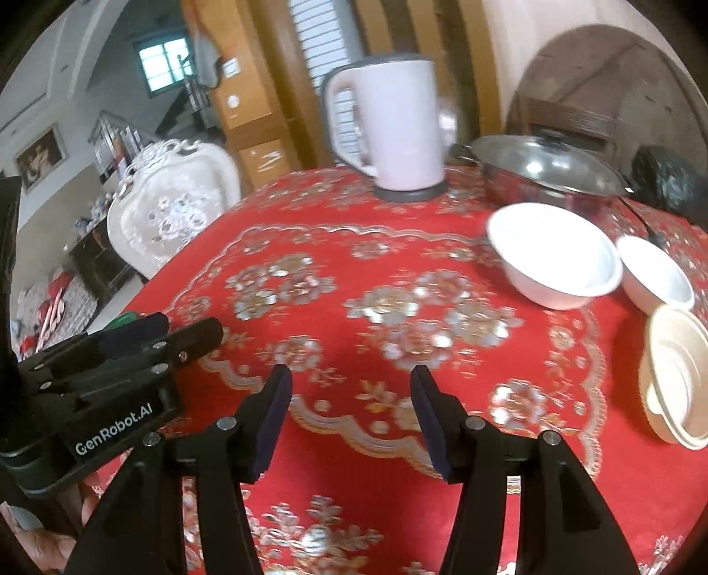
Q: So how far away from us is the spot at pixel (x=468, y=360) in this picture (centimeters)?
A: 20.4
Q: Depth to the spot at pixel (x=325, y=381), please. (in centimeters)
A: 22.2
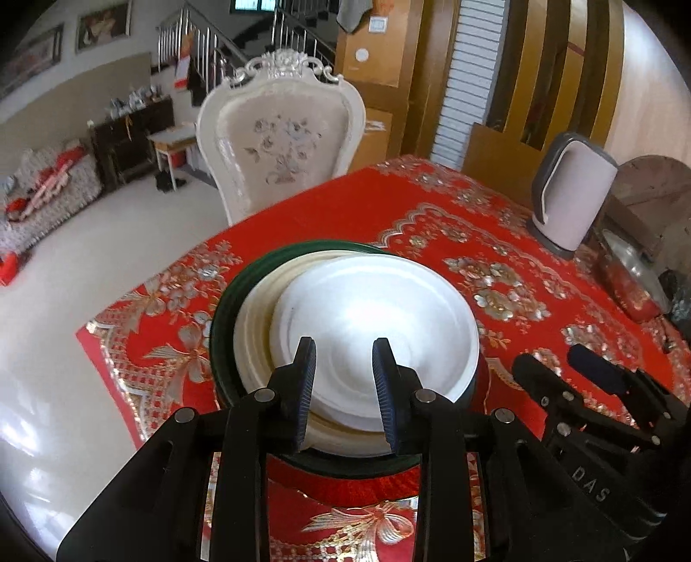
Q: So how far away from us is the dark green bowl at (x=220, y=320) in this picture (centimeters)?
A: 14.2
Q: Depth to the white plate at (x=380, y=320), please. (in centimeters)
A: 18.4
